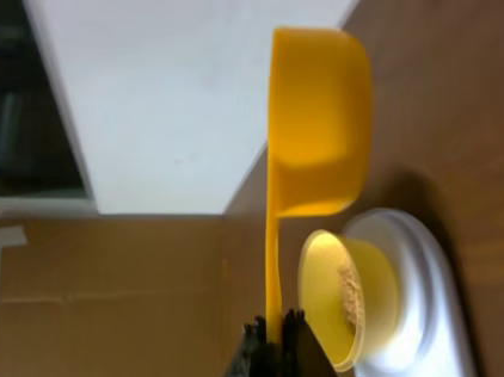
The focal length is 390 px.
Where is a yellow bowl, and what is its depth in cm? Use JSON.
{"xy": [324, 317], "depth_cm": 39.1}
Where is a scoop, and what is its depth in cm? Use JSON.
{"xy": [311, 129], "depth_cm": 11.2}
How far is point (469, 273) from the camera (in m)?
0.298
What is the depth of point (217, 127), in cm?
70.8
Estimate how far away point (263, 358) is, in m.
0.079
